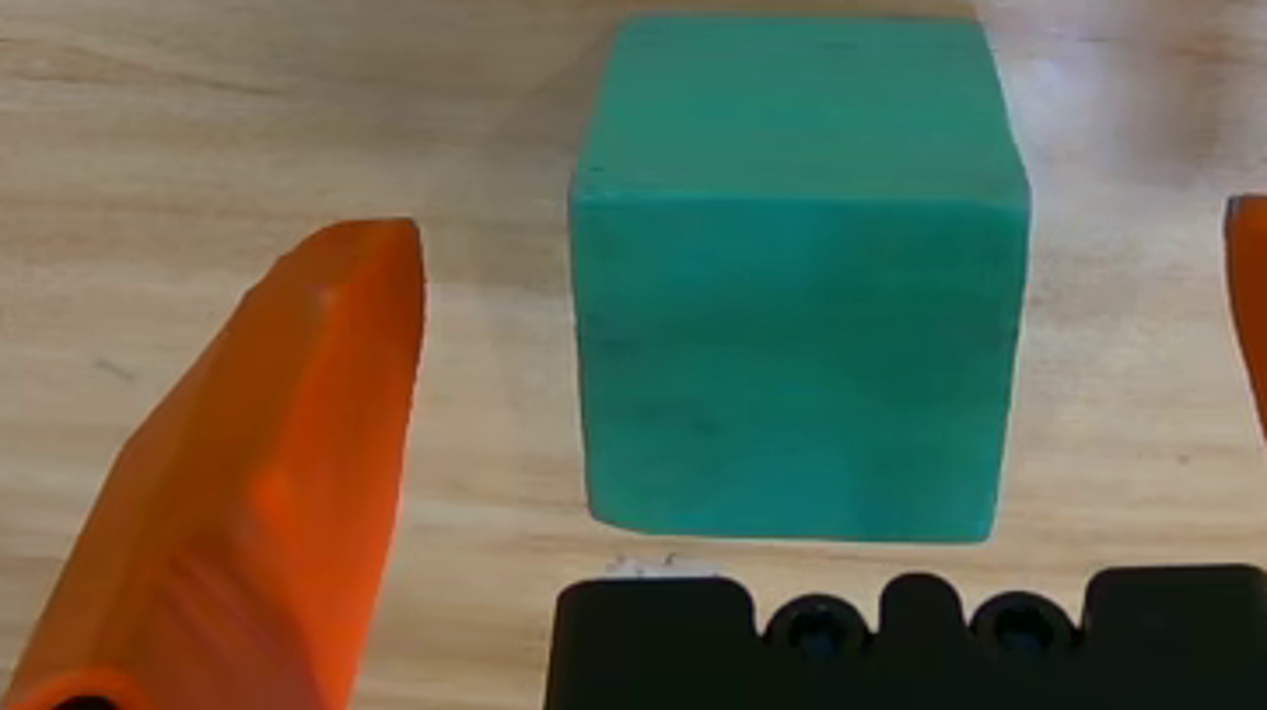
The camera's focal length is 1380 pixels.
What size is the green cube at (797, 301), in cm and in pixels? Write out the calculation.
Real size ≈ 5.5 cm
Edges: (792, 535), (804, 17)
Apparent size = √((804 - 792)² + (535 - 17)²) = 518 px
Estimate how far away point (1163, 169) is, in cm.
16.0
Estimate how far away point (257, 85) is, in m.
0.160
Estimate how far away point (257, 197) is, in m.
0.167
